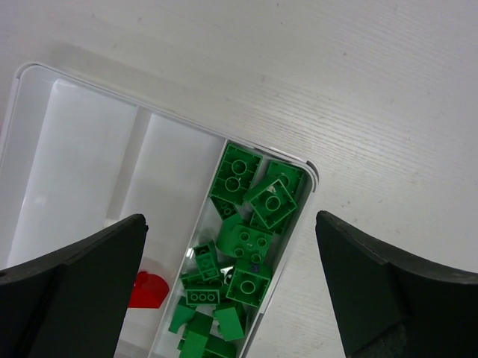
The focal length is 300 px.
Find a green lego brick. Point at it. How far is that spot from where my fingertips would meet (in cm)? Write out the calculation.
Where the fingertips would meet: at (230, 219), depth ≈ 14.9 cm
Green lego brick: at (240, 164), depth ≈ 25.9 cm
Ahead = object depth - fingertip depth = 25.9 - 14.9 = 11.0 cm
Right of the fingertips ≈ 0.5 cm
Down from the fingertips ≈ -3.4 cm
Straight-line distance = √(ahead² + right² + down²) = √(11.0² + 0.5² + (-3.4)²) = 11.5 cm
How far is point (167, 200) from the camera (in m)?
0.289
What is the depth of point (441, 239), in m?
0.286
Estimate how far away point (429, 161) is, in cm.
27.7
